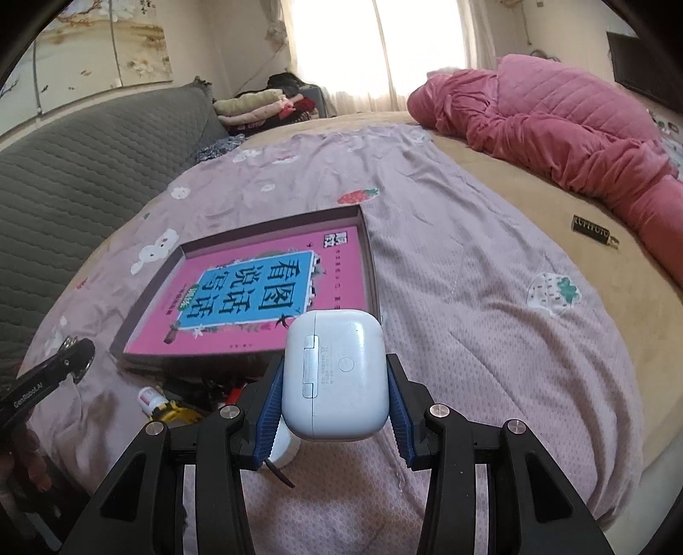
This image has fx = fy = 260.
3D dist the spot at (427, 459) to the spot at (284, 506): 13.0 centimetres
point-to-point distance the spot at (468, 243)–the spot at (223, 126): 195.7 centimetres
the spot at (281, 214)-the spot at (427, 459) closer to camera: the spot at (427, 459)
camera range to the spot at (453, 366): 18.1 centimetres
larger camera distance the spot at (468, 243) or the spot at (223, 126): the spot at (223, 126)
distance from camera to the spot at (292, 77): 194.3 centimetres
